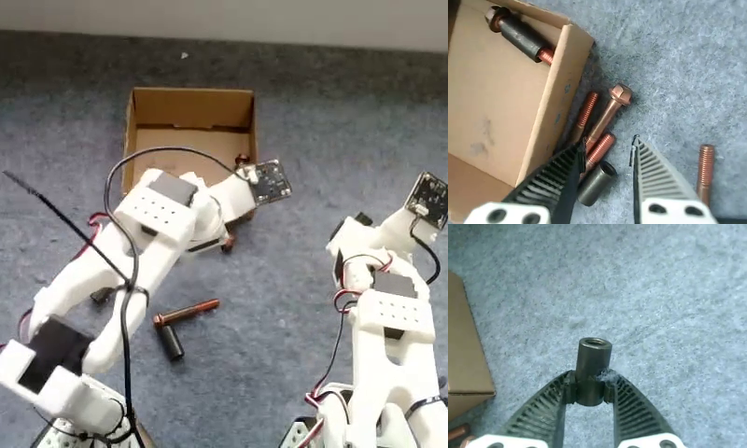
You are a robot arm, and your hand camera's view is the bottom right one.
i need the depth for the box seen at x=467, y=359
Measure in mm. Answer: 185 millimetres.
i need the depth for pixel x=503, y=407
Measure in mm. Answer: 192 millimetres.
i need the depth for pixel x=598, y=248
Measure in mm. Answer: 207 millimetres.
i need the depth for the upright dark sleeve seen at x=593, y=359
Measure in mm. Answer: 107 millimetres.
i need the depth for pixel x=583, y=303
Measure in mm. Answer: 197 millimetres.
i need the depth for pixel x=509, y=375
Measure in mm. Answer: 198 millimetres.
